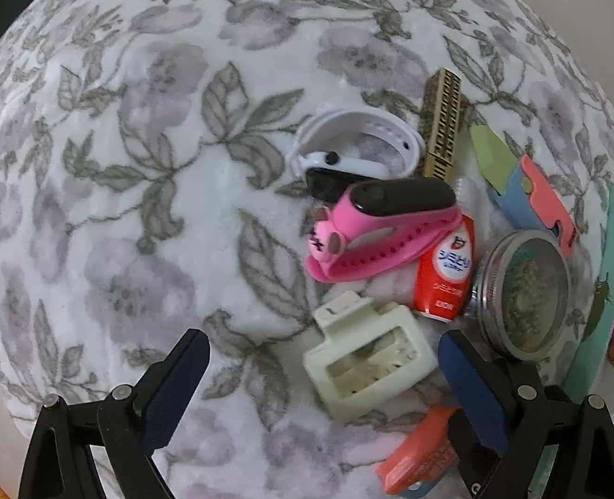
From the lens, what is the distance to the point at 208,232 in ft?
0.444

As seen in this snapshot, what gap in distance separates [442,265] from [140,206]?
0.511ft

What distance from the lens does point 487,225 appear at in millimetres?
144

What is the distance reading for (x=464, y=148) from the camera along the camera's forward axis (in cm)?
14.7

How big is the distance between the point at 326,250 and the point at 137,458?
8.9 centimetres

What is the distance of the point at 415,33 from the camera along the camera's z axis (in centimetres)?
15.3

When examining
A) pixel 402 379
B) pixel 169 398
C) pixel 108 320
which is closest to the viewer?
pixel 169 398

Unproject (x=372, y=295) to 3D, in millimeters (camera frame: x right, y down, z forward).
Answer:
(32, 23, 138)

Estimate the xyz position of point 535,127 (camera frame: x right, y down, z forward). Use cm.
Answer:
(17.4, -9.5, 15.3)

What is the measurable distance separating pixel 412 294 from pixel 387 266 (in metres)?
0.022

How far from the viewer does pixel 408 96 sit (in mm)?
147

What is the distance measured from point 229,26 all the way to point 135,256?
158 millimetres

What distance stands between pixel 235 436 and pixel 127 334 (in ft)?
0.263

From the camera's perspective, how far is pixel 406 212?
0.312 feet

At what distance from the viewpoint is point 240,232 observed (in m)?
0.136

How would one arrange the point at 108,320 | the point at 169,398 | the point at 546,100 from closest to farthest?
the point at 169,398 < the point at 108,320 < the point at 546,100

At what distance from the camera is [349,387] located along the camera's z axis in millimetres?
112

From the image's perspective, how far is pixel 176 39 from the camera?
0.467 ft

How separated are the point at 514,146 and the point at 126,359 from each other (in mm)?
277

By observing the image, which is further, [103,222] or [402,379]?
[103,222]

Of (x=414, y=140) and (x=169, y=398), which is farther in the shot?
(x=414, y=140)

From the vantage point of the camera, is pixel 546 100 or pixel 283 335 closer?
pixel 283 335

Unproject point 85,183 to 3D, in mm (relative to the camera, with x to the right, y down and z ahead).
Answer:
(-135, -40, 132)
